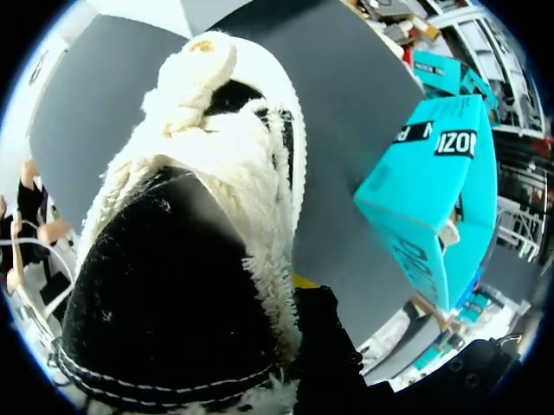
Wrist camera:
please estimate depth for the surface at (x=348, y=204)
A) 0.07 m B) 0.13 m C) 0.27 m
C

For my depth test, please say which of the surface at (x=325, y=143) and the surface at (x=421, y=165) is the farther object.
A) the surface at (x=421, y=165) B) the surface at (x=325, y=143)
B

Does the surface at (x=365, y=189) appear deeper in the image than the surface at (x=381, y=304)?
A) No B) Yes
A

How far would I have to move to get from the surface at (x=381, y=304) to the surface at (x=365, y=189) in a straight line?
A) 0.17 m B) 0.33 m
B

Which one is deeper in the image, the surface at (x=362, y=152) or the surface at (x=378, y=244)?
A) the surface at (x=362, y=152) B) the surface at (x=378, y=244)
B

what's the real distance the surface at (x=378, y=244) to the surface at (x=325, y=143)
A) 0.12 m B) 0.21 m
B

